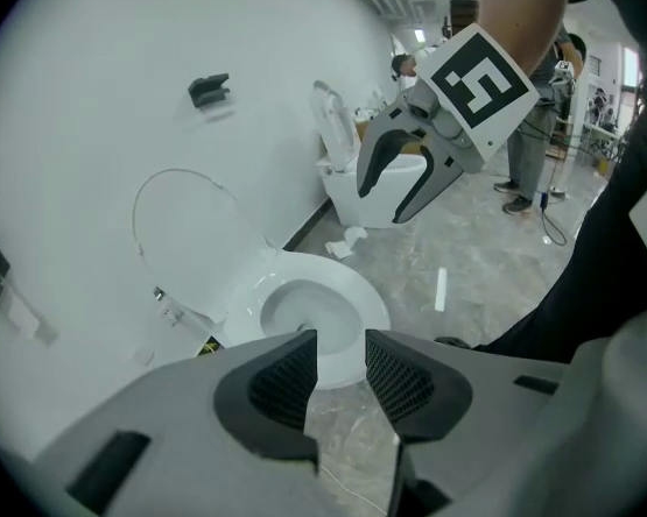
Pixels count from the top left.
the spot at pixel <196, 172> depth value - 45 cm
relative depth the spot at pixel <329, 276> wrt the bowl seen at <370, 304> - 9 cm
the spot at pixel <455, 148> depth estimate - 12 cm
